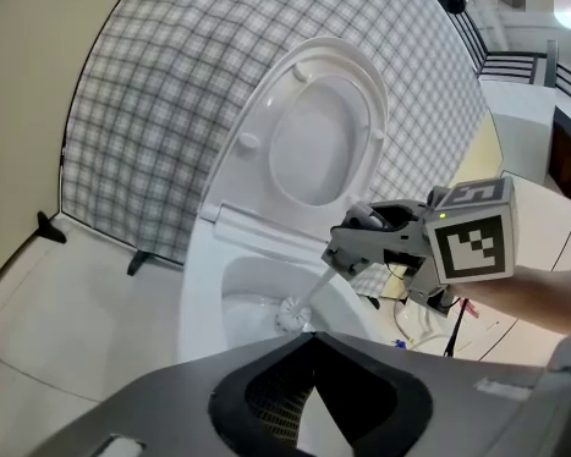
Distance of pixel (468, 207) from the lens?
(a) 17 centimetres
(b) 30 centimetres
(c) 10 centimetres
(d) 53 centimetres
c
Can you estimate how far pixel (349, 91) is from pixel (303, 110)?
(a) 19 centimetres
(b) 13 centimetres
b
So how far away from us is pixel (186, 212) in this picture?
(a) 244 centimetres
(b) 101 centimetres
(c) 157 centimetres
(d) 65 centimetres
d
Along the viewing direction, how far away is pixel (220, 372)?
(a) 6 centimetres
(b) 10 centimetres
(c) 4 centimetres
a
